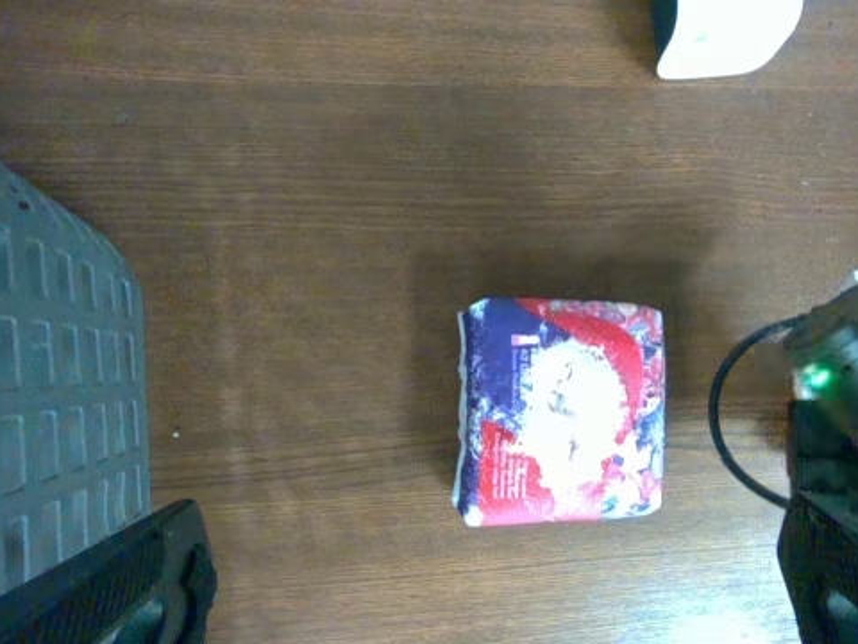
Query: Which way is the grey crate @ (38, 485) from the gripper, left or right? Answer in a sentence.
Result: For the grey crate, it's left.
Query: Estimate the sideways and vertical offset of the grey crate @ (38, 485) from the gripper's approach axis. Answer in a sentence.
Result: It's 7.2 inches left and 3.4 inches down.
